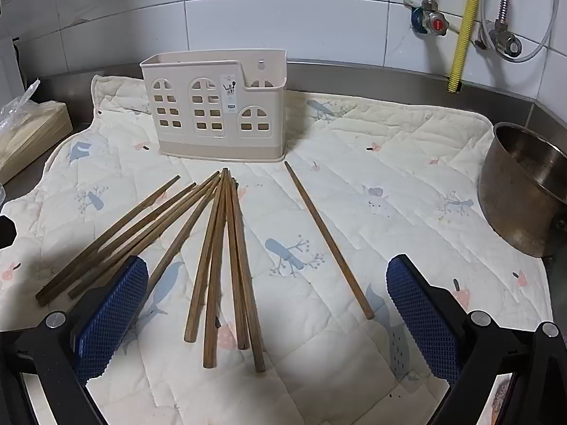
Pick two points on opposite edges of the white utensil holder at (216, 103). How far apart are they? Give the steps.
Physical span ≈ 15.5 cm
Opposite edges: (213, 50), (213, 159)
Apparent span = 159 - 50 = 109 px
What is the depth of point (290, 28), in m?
0.42
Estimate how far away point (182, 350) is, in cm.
19.0
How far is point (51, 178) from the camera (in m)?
0.38
